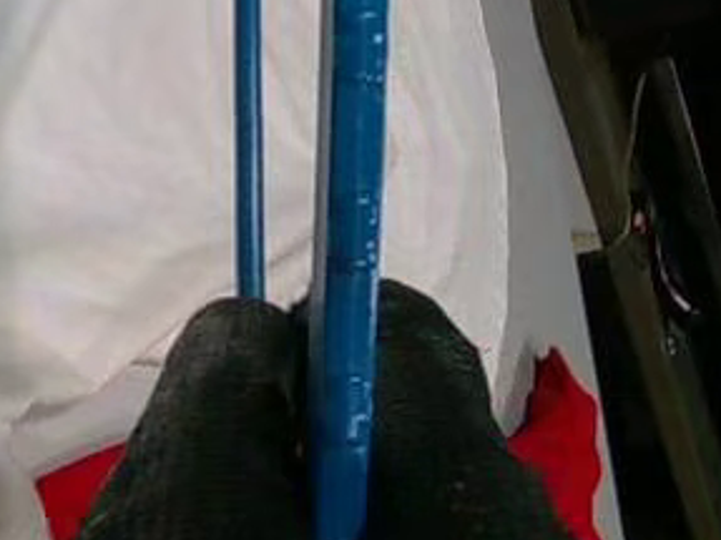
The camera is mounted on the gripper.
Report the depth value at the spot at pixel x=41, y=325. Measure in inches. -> 9.0
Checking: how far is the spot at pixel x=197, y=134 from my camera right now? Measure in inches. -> 12.1
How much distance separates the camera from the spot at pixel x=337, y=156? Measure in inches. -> 2.6
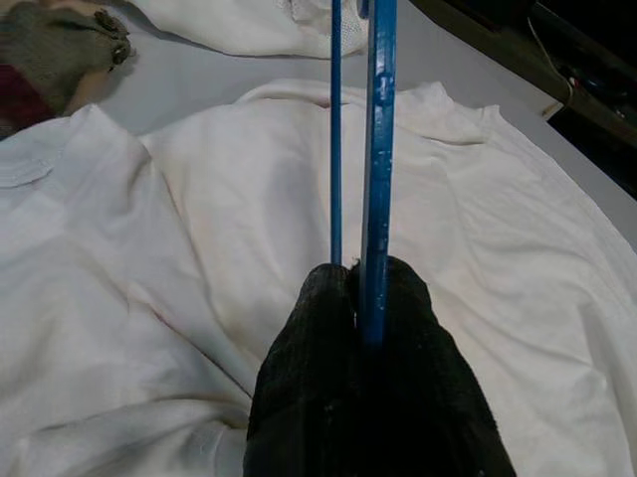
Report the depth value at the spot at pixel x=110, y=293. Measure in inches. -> 5.8
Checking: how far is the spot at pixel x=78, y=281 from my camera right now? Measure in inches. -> 5.7
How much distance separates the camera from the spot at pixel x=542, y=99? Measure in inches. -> 46.4
